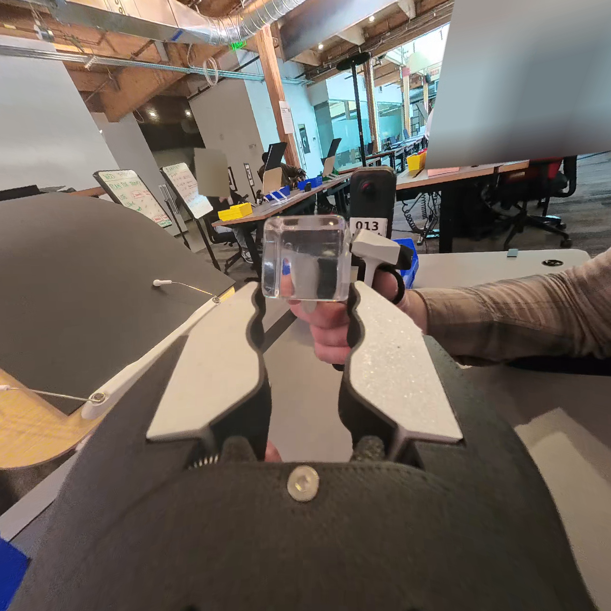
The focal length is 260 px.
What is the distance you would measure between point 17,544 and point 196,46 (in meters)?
6.033

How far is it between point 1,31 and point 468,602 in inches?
205.23

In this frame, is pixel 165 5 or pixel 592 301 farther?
pixel 165 5

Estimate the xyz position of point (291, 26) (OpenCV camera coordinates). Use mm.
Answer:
(-195, -3929, 3607)

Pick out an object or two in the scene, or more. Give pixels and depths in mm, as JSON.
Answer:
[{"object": "grey table", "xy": [489, 264], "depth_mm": 632}]

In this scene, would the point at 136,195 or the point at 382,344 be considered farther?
the point at 136,195

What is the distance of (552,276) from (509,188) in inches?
90.85

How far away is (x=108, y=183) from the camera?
120.9 centimetres

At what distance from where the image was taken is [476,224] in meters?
2.506

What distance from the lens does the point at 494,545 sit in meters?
0.042

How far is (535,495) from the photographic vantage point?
5.1 cm

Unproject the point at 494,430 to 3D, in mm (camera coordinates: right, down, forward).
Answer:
(46, 30, 62)

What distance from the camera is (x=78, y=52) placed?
11.076ft

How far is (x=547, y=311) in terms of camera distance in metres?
0.296

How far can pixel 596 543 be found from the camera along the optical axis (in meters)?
0.214

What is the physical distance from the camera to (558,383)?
33.8cm

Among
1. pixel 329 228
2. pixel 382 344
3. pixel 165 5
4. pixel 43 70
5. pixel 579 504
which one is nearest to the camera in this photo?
pixel 382 344
